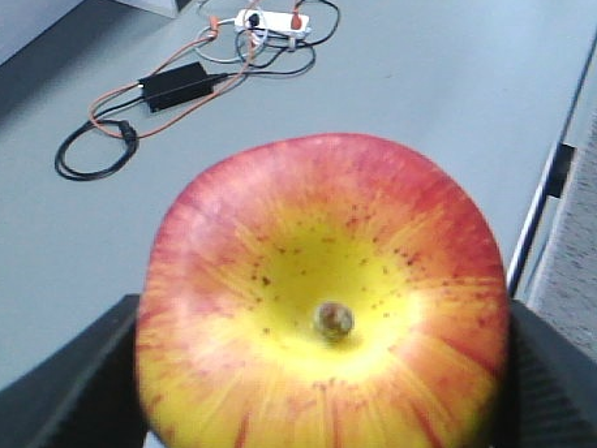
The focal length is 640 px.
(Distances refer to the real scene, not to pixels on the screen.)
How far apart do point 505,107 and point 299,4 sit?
733mm

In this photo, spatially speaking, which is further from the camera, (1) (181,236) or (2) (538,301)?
(2) (538,301)

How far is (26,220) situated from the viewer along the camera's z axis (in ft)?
4.867

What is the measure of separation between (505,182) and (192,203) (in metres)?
1.490

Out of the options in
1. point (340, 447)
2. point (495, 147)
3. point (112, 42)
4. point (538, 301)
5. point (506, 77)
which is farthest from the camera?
point (112, 42)

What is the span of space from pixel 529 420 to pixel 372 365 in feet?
0.097

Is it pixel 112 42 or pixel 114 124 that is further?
pixel 112 42

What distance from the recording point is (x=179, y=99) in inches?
66.82

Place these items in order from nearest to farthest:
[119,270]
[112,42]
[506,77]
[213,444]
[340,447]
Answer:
[213,444]
[340,447]
[119,270]
[506,77]
[112,42]

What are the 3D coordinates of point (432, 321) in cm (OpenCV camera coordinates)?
(2.1, 1.5, 9.9)

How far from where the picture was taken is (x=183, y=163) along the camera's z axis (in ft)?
5.169

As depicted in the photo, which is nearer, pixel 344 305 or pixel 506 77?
pixel 344 305

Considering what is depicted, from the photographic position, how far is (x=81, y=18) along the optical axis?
6.436 feet

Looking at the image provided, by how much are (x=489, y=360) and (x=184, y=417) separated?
4.9cm

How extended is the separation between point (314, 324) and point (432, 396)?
2.4 cm

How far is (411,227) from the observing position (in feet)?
0.353

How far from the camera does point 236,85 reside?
68.79 inches

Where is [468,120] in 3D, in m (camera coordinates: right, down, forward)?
(0.441, -0.269, 1.639)

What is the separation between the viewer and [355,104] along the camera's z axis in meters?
1.688

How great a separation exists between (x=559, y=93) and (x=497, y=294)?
176.2 cm

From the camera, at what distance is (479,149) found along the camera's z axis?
1578 mm

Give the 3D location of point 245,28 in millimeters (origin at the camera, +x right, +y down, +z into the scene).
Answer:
(-156, -576, 1865)

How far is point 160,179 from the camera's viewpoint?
5.081 ft
